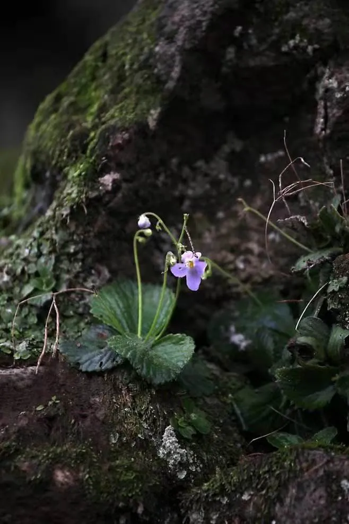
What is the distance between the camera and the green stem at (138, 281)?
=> 64.7 cm
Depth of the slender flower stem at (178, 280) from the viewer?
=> 63.9 cm
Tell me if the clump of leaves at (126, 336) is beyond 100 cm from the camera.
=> no
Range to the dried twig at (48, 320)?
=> 64.1 cm
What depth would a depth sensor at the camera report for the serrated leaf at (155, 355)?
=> 61.9 cm
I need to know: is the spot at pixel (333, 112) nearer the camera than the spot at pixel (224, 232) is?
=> yes
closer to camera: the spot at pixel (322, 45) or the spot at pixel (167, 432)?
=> the spot at pixel (167, 432)
